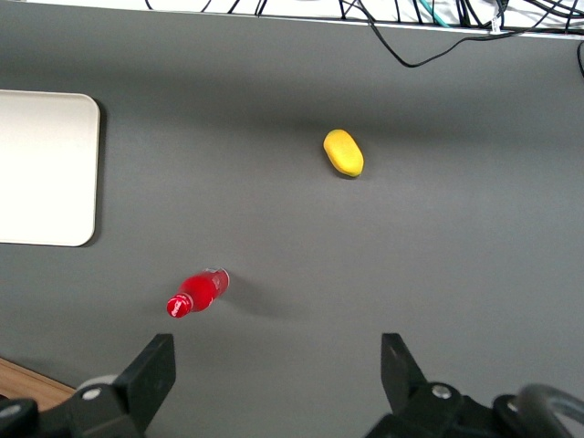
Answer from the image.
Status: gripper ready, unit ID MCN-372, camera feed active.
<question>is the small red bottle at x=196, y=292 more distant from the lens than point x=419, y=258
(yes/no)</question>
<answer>no</answer>
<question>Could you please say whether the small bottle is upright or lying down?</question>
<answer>Lying on its side</answer>
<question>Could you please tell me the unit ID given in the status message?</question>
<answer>The unit ID is MCN-372.</answer>
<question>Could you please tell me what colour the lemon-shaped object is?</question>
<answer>The lemon-shaped object is yellow.</answer>
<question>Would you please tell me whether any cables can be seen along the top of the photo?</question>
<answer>Yes, there are cables along the top of the photo.</answer>
